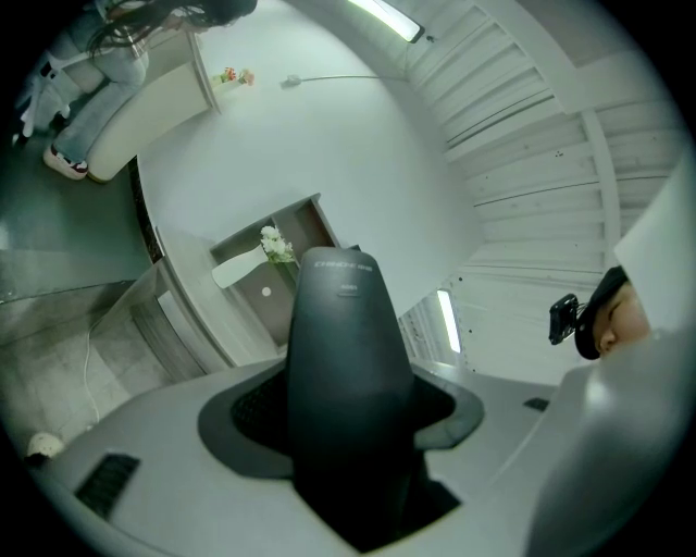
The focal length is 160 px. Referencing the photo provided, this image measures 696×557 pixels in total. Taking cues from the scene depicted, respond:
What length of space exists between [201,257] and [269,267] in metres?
0.354

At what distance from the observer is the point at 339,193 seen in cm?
93.9

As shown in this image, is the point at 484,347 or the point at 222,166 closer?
the point at 222,166

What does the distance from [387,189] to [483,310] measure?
2150 millimetres

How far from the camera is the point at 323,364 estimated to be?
73 millimetres

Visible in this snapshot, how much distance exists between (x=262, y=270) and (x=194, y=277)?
41.6 centimetres

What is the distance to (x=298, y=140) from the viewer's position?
32.32 inches

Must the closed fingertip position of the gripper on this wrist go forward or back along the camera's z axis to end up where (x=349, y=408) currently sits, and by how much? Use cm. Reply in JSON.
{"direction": "back", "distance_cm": 4.4}

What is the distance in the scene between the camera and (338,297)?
0.311 ft

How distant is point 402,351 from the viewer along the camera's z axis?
87mm

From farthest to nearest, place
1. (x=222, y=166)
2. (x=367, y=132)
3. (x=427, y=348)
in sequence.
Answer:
(x=427, y=348) > (x=367, y=132) > (x=222, y=166)

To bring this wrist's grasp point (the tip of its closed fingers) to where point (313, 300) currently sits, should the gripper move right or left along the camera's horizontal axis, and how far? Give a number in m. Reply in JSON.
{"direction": "left", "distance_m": 0.028}

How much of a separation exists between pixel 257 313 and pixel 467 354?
357.1 centimetres

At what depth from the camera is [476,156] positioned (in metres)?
1.085

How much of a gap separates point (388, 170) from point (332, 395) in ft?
4.321

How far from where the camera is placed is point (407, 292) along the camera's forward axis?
3.832 feet

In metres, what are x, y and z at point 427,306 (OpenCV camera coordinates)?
(1.504, 0.504, 2.865)

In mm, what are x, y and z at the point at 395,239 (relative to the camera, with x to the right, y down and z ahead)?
(332, -274, 1094)

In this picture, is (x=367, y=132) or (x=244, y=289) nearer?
(x=244, y=289)

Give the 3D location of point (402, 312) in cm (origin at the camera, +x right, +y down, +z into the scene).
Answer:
(41.3, 25.0, 117.3)

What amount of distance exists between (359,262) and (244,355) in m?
0.599

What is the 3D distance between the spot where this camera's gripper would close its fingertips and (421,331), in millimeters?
3902

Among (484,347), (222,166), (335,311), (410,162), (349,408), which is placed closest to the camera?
(349,408)

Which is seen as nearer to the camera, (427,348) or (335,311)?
(335,311)

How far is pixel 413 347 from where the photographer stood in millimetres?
3984

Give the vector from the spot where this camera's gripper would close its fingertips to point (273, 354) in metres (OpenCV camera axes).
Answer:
(-0.375, 0.319, 0.625)

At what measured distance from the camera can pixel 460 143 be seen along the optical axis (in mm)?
1128
